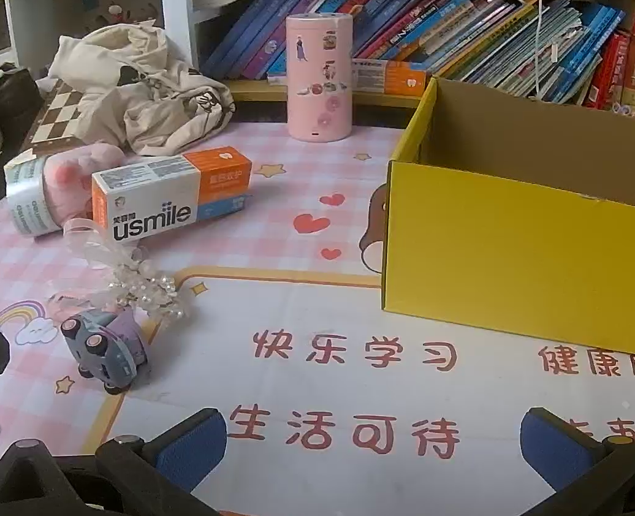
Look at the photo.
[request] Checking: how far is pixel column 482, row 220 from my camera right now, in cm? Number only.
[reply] 25.9
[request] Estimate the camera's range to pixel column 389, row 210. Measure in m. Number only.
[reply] 0.278
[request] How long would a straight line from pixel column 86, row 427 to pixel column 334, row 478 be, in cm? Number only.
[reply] 16.3
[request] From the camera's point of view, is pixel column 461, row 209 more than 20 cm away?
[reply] yes
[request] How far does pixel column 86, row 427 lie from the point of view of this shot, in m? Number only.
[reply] 0.255
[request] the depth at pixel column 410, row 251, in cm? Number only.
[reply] 29.1
